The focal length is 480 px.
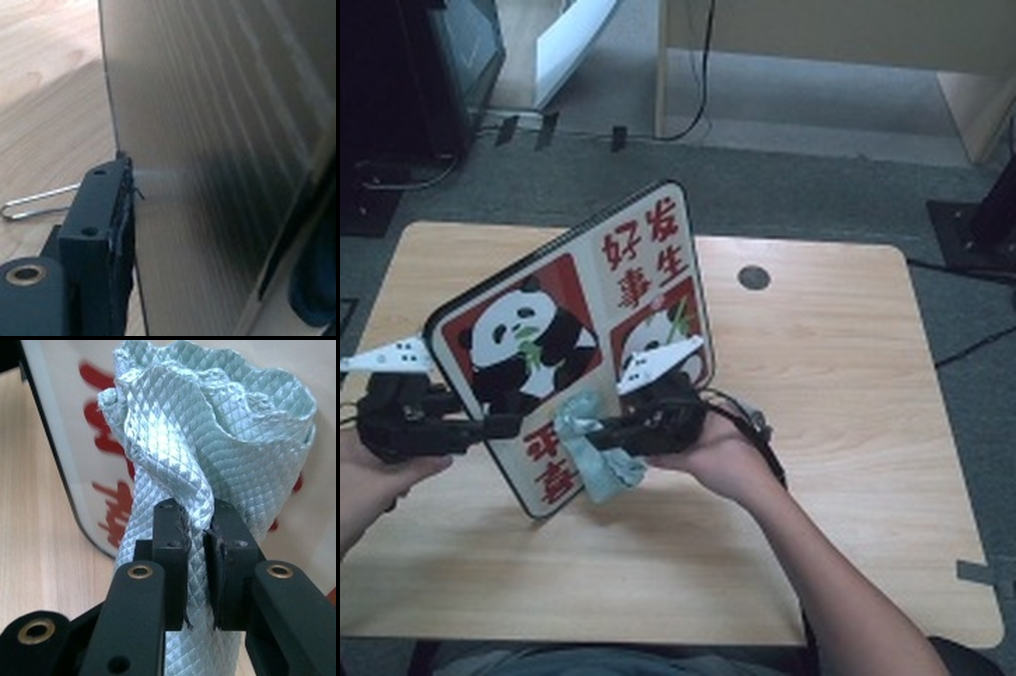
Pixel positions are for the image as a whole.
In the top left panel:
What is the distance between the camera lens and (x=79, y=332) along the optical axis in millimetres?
80

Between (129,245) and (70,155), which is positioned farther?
(70,155)

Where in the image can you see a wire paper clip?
(37, 201)

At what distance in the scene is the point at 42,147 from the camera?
12.05 inches

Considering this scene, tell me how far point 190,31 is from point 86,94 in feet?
0.87

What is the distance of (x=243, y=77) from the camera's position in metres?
0.07

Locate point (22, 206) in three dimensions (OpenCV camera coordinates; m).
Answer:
(-0.084, 0.022, 0.272)

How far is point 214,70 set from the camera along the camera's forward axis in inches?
3.27

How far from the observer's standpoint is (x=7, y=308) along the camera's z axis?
66mm

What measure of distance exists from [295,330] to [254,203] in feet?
0.07

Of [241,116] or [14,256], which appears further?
[14,256]

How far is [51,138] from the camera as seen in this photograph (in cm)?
31.3

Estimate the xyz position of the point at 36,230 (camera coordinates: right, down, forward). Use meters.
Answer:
(-0.075, 0.035, 0.265)

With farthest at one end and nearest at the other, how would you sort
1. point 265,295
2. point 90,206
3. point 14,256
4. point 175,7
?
point 14,256, point 175,7, point 90,206, point 265,295

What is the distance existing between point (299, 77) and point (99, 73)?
1.097 ft

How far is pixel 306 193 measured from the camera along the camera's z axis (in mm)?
53

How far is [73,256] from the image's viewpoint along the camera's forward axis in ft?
0.26

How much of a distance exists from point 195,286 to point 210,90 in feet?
0.18
